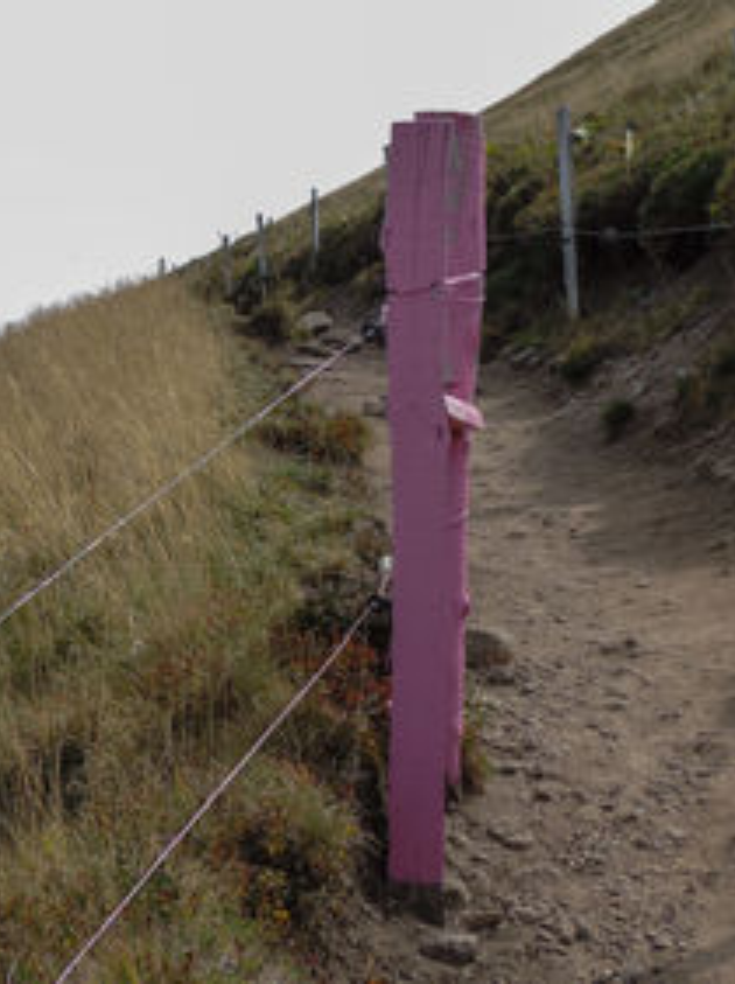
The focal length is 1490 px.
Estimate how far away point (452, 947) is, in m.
4.67
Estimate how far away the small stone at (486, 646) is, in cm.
674.6
